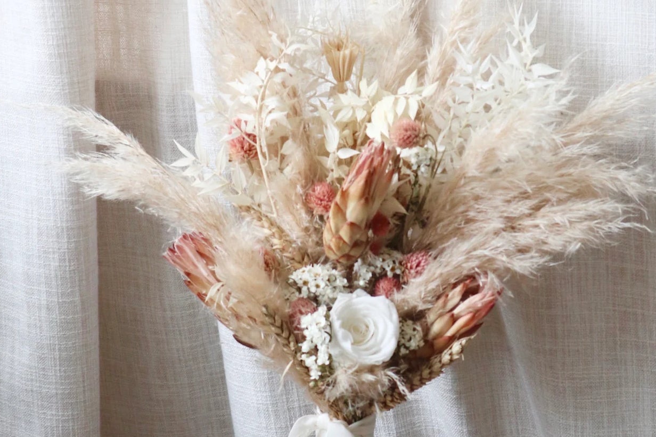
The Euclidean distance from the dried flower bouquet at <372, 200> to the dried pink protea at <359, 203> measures 10 mm.
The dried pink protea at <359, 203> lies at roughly 1044 mm from the camera.
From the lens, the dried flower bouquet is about 1047 mm away.
